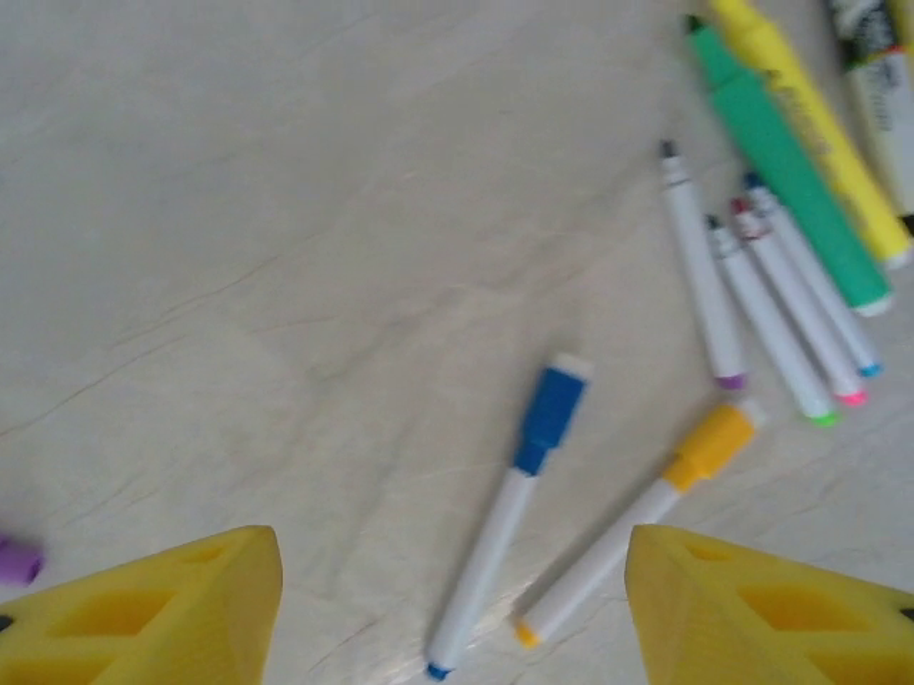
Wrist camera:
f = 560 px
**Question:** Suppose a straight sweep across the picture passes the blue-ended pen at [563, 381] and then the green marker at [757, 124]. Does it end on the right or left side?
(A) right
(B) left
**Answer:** A

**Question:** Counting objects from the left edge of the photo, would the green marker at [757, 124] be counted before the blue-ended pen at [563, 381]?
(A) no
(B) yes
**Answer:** A

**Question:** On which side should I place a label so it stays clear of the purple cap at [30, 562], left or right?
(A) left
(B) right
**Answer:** B

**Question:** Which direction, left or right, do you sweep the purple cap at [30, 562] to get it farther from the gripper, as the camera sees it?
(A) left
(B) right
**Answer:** A

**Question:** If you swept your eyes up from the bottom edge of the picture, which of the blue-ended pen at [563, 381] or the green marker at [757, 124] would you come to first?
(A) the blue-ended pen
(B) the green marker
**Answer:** A

